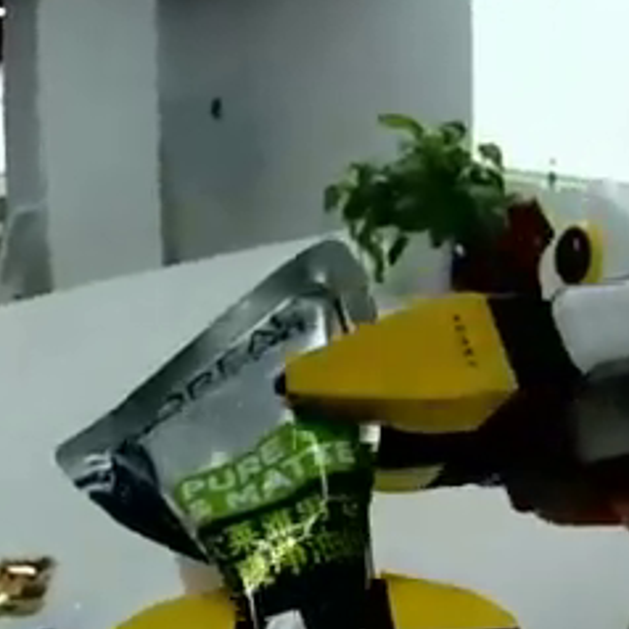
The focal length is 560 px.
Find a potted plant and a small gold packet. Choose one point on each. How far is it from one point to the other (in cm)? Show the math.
Potted plant: at (440, 194), depth ~ 98.2 cm
Small gold packet: at (11, 588), depth ~ 34.6 cm
Gap in the image plane ~ 63.8 cm
Depth gap = 98.2 - 34.6 = 63.6 cm
Total distance = sqrt(gap in the image plane**2 + depth gap**2) = sqrt(63.8**2 + 63.6**2) = 90.1 cm
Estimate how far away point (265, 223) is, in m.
3.420
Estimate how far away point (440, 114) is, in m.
2.522
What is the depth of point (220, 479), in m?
0.114
